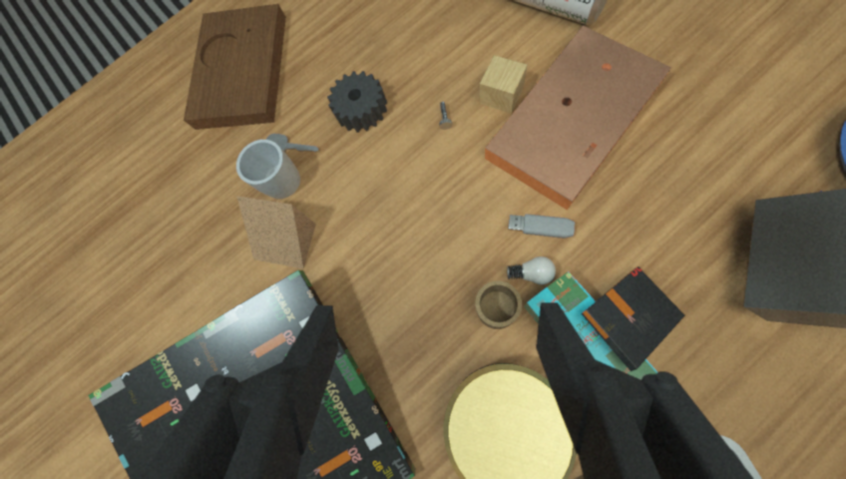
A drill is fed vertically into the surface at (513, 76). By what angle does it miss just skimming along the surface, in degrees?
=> 89
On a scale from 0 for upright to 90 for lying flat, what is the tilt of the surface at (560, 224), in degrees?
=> 88
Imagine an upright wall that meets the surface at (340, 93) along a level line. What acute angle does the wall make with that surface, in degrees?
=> 90
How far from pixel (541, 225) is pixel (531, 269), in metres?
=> 0.041
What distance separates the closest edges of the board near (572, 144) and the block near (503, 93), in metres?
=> 0.007
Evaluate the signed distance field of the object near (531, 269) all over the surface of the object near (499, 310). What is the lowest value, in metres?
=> 0.007
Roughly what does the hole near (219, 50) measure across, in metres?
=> 0.042
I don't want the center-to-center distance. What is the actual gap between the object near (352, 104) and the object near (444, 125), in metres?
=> 0.050
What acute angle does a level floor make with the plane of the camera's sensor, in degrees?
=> 18
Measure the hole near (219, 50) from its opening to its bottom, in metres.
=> 0.005
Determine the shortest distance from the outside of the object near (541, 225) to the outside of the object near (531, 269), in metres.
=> 0.020
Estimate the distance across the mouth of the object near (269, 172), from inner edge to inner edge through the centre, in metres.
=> 0.036
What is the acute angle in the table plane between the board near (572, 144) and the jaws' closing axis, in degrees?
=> 51
